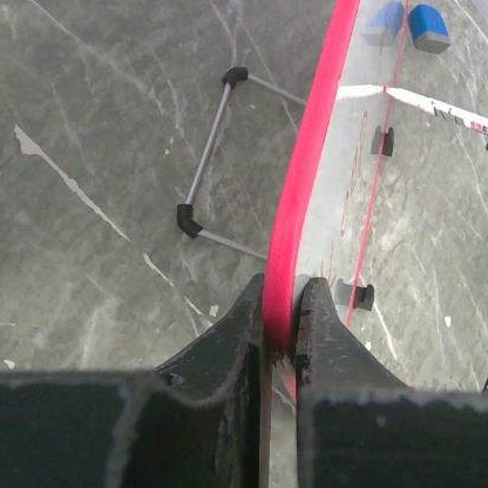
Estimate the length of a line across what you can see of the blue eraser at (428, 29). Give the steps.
Actual size ≈ 5.7 cm
Endpoints: (421, 5), (435, 53)
Size in the image = √((435 - 421)² + (53 - 5)²) = 50 px
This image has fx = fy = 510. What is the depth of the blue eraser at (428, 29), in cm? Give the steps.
Distance from the camera = focal length · actual size / size in the image = 510 · 5.7 / 50 = 58.1 cm
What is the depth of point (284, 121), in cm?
43.9
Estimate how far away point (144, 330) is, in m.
0.33
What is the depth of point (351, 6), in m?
0.12
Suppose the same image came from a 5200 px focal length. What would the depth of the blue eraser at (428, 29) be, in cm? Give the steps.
Distance from the camera = focal length · actual size / size in the image = 5200 · 5.7 / 50 = 592.8 cm
